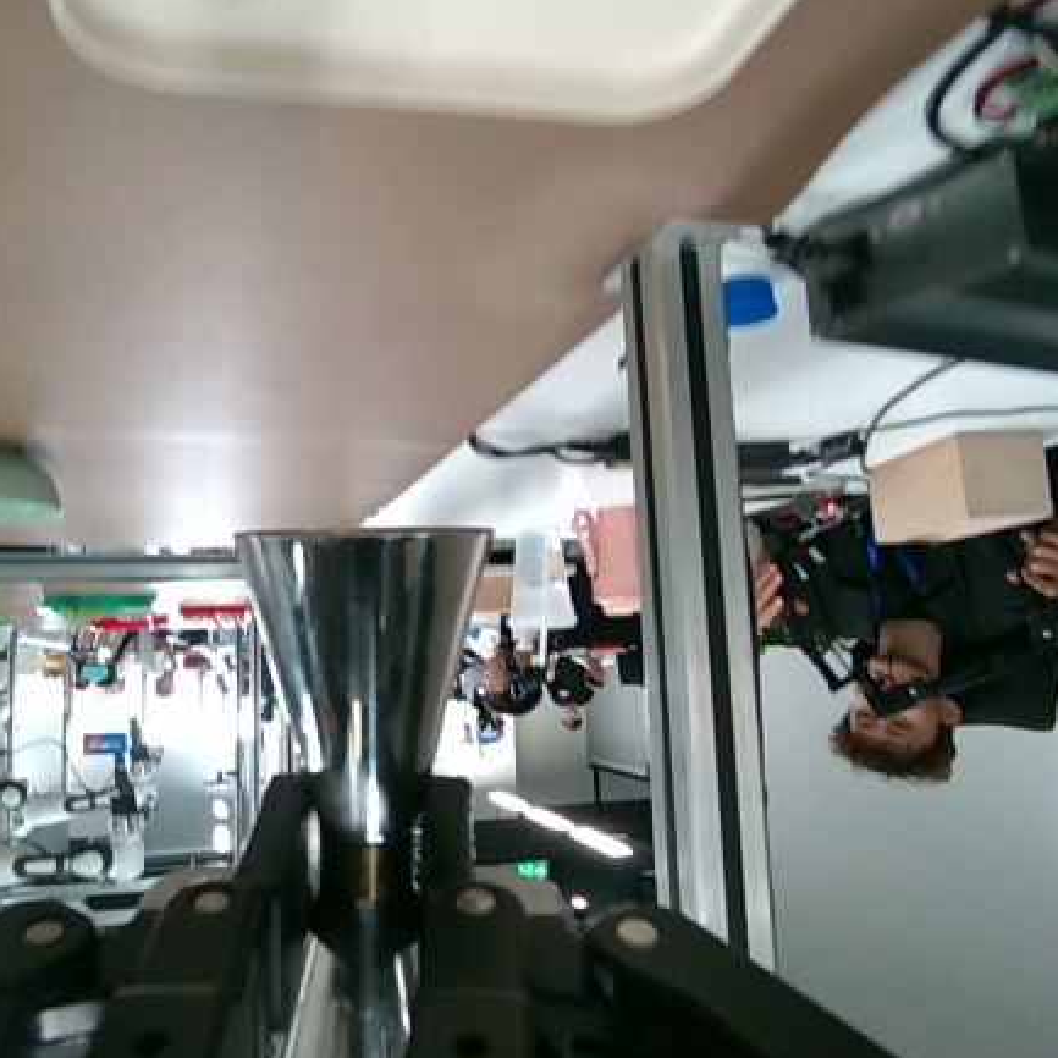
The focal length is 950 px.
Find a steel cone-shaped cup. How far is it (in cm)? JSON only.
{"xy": [360, 609], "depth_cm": 13.6}
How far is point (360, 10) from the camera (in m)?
0.303
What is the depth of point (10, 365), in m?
0.652
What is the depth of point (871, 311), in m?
0.474
